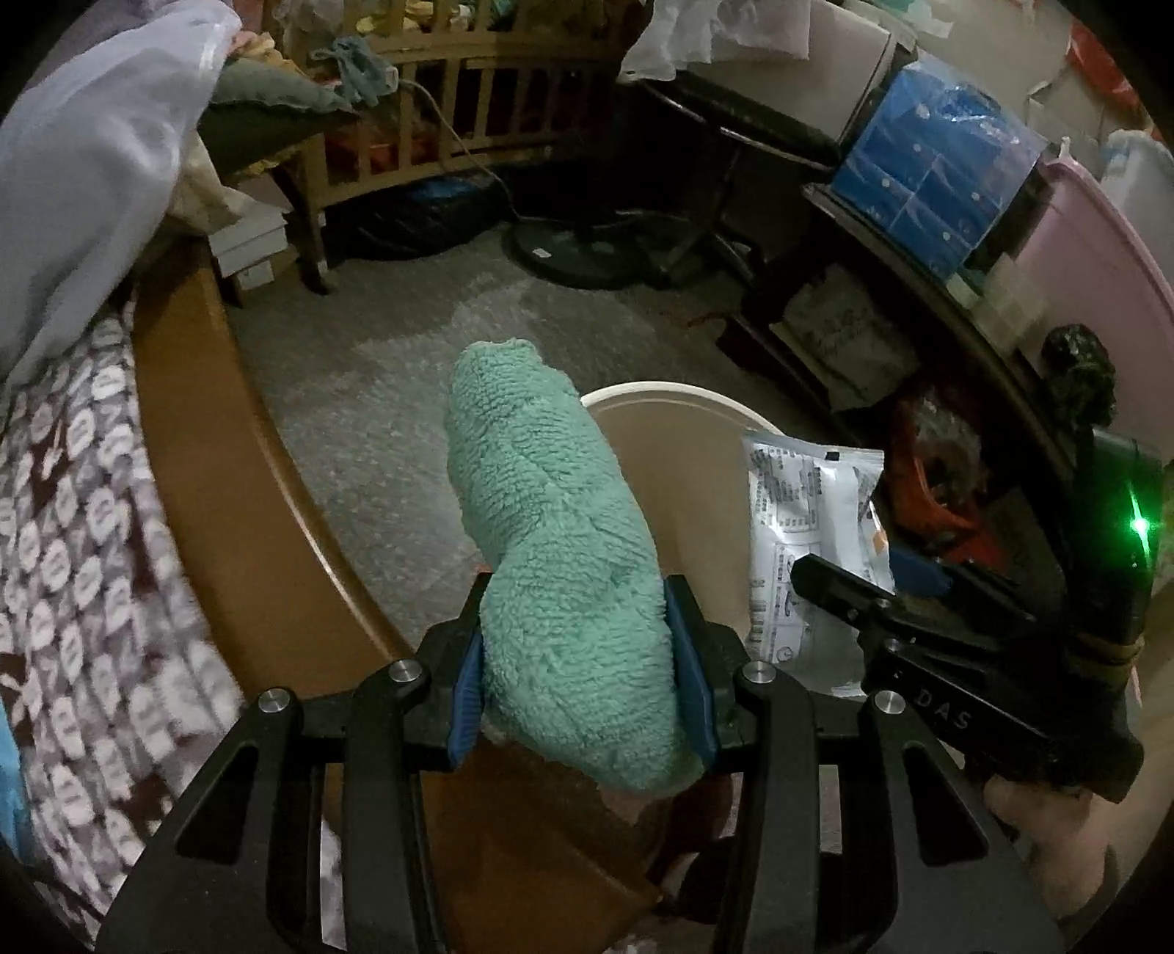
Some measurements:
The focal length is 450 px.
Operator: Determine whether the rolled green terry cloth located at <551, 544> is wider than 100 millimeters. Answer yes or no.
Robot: no
